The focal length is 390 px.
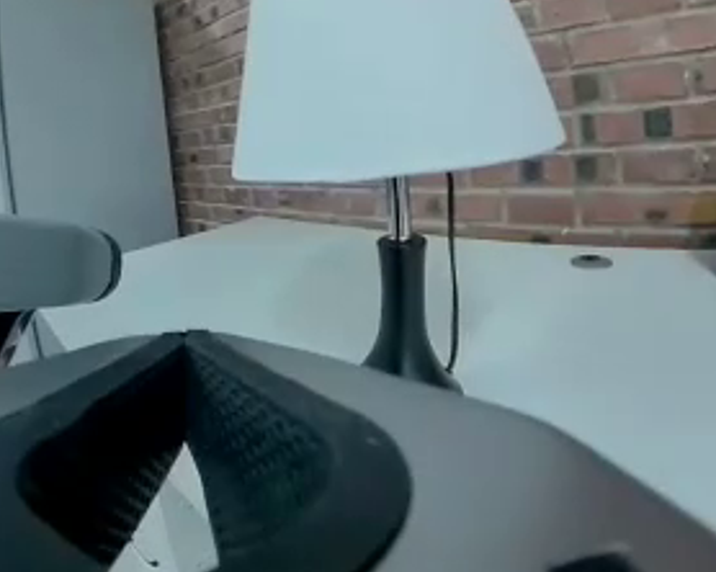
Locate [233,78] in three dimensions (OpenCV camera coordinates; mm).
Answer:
(-298, -534, 887)

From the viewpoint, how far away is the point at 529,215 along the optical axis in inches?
26.98

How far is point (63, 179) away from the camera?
76.0cm

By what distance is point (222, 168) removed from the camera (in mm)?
1024

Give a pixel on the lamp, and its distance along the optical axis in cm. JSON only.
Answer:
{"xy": [392, 45], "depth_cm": 16.7}

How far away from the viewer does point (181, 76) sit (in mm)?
981

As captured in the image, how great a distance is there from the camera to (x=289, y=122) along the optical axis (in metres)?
0.188

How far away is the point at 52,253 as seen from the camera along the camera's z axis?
0.084m

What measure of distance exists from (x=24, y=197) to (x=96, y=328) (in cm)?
57.6

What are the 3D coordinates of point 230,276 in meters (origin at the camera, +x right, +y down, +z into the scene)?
(-0.197, -0.008, 0.616)

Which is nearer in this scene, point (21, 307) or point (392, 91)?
point (21, 307)

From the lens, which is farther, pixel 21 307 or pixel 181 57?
pixel 181 57

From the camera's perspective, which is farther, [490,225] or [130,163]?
[130,163]

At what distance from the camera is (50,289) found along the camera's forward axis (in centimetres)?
8.5

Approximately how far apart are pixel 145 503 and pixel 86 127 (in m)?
1.029

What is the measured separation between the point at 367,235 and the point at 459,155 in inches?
24.97

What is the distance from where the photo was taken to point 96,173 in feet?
2.751

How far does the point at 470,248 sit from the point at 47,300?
2.214 feet
